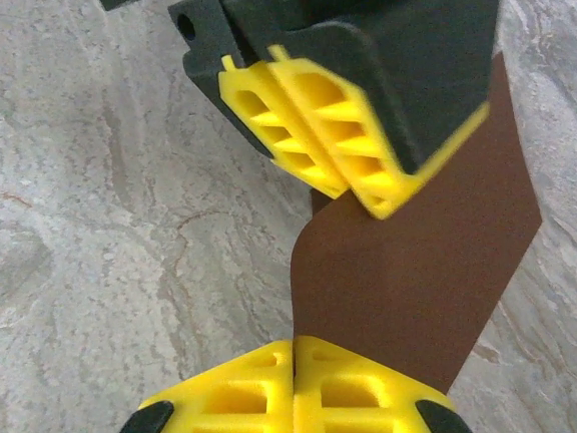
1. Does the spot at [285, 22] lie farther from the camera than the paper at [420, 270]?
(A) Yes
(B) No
B
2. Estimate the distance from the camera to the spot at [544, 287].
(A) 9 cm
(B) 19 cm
B
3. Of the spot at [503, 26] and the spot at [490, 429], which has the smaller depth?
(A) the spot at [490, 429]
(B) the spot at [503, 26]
A
